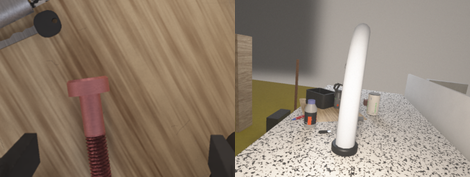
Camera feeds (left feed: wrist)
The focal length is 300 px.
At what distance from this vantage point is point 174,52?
0.816 ft

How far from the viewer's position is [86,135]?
22.2 centimetres

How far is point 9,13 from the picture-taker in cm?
21.3

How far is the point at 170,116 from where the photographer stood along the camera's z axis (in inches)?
9.85

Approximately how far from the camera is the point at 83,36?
23.9cm
